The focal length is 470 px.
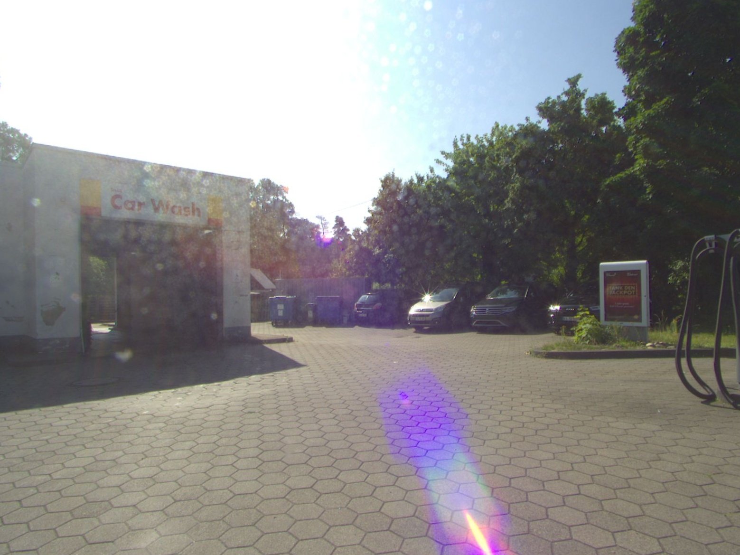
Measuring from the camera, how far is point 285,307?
21.7 metres

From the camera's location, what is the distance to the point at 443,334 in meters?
16.8

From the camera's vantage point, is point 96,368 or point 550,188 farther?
point 550,188

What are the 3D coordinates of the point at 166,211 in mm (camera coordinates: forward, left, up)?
(11888, 5236, 1643)

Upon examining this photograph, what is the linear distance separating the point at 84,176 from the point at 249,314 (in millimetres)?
5298

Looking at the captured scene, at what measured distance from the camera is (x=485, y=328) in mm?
16975

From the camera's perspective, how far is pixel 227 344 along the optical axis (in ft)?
40.1

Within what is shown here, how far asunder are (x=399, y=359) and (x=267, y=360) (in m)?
2.68

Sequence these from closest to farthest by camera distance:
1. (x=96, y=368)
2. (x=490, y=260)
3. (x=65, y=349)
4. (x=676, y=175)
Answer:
(x=96, y=368)
(x=65, y=349)
(x=676, y=175)
(x=490, y=260)

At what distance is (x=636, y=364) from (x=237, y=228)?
33.5ft

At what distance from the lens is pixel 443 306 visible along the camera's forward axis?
17.7 m

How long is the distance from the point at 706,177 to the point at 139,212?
47.6ft

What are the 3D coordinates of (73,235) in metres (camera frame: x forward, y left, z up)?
(10.50, 6.77, 0.93)

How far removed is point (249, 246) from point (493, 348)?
7287 millimetres

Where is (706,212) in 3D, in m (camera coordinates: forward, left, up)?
(12.96, -9.16, 1.68)

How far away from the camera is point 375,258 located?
75.5ft

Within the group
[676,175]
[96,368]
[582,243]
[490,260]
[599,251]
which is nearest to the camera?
[96,368]

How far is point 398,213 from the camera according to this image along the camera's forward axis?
79.7 feet

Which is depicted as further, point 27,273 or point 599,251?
point 599,251

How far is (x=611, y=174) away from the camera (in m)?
17.4

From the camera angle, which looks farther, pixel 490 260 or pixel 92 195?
pixel 490 260

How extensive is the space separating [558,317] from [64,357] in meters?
12.7

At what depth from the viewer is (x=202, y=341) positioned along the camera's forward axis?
41.9ft
